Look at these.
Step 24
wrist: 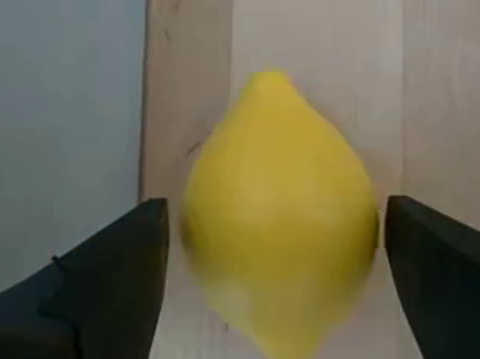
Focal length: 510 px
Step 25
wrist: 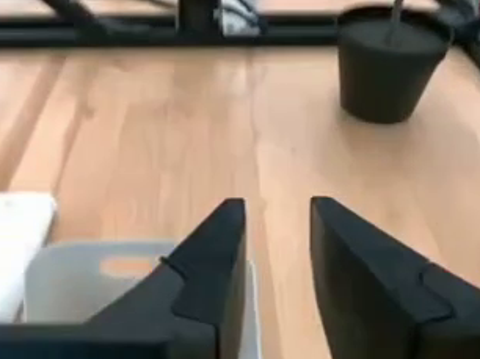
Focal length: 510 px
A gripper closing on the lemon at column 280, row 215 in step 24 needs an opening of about 4.5 cm.
